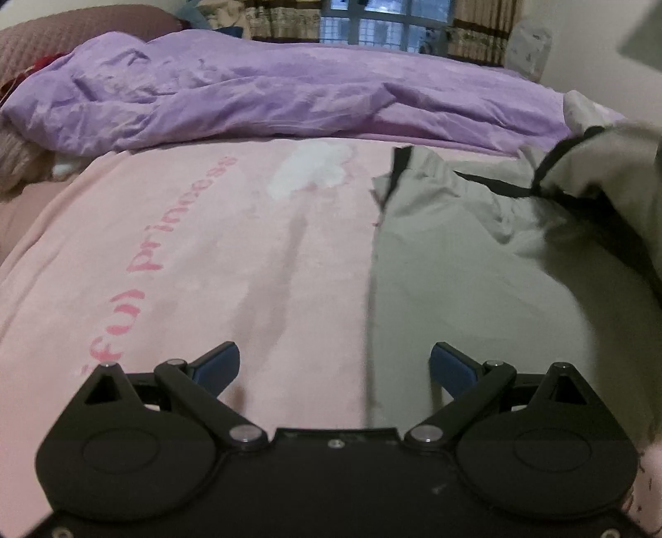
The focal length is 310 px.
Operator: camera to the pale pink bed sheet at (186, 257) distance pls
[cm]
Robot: about 23.1 centimetres
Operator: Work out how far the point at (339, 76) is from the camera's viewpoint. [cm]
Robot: about 51.9 centimetres
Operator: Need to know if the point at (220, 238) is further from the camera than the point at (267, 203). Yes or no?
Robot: no
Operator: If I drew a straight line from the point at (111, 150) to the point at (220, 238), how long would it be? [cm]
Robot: about 34.5 centimetres
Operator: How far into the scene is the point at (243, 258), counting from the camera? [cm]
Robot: about 23.3 centimetres
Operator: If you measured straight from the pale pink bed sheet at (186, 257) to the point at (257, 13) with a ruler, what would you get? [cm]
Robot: about 216.7 centimetres
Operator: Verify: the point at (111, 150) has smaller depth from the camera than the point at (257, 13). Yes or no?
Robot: yes
